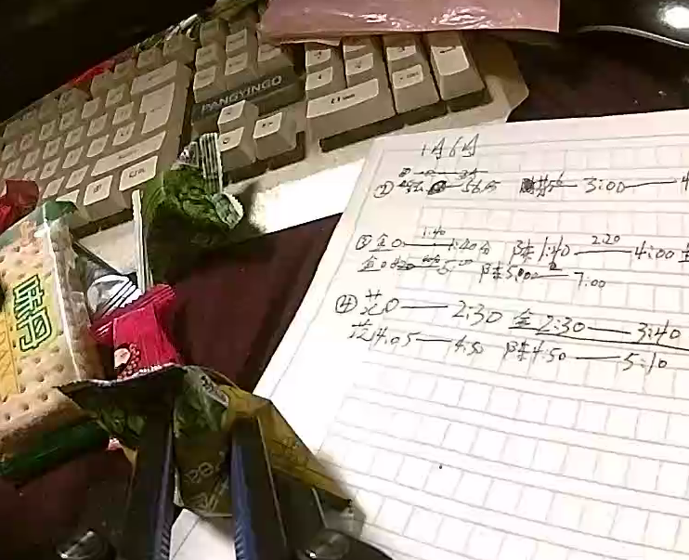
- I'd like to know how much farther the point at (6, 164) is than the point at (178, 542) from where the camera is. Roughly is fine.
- about 18cm
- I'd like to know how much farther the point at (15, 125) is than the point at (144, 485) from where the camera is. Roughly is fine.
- about 25cm
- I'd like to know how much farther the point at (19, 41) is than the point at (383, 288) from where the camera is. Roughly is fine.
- about 13cm
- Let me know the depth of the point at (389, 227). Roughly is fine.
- about 19cm
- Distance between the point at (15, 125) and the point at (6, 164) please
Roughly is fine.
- about 4cm
